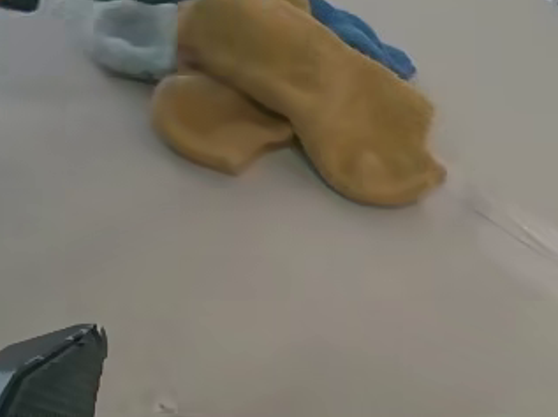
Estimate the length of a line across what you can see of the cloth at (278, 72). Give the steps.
Actual size: about 14.3 cm
Edge pixels: (179, 43), (432, 117)
Apparent size = sqrt((432 - 179)^2 + (117 - 43)^2) = 264 px
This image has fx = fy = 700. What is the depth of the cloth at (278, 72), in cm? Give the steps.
Depth = focal length * actual size / apparent size = 700 * 14.3 / 264 = 37.9 cm
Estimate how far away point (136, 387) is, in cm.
23.5
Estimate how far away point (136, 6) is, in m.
0.394
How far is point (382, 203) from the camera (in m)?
0.345
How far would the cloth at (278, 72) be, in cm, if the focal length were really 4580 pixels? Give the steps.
Depth = focal length * actual size / apparent size = 4580 * 14.3 / 264 = 248.1 cm
